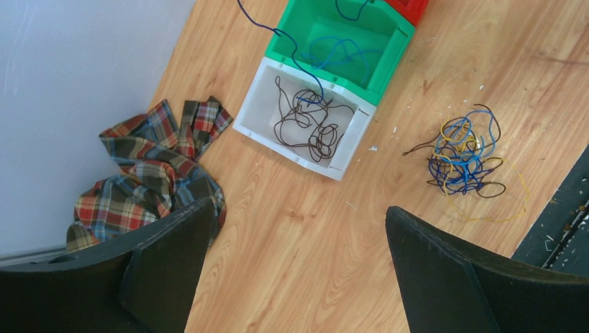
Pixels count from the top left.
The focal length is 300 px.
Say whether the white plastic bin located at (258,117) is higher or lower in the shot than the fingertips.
higher
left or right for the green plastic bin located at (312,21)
right
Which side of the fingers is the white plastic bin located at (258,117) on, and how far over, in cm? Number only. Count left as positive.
7.3
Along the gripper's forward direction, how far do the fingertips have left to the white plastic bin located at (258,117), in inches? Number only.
12.0
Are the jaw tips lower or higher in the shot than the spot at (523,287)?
higher
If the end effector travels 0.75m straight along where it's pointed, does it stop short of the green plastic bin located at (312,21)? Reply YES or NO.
NO
